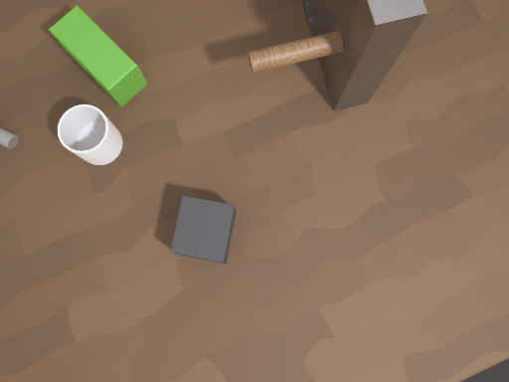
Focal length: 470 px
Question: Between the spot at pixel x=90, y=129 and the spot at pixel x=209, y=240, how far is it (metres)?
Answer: 0.12

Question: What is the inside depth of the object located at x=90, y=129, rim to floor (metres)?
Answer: 0.03

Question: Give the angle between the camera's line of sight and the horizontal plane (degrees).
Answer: 80

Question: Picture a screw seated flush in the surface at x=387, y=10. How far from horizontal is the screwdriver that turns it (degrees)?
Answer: 90

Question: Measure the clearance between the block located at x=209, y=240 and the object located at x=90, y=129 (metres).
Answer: 0.06

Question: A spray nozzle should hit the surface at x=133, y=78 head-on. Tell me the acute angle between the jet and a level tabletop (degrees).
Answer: 0

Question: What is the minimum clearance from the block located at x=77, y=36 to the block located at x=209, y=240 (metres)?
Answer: 0.08

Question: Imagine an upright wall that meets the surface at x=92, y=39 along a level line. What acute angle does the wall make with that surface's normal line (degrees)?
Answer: 0

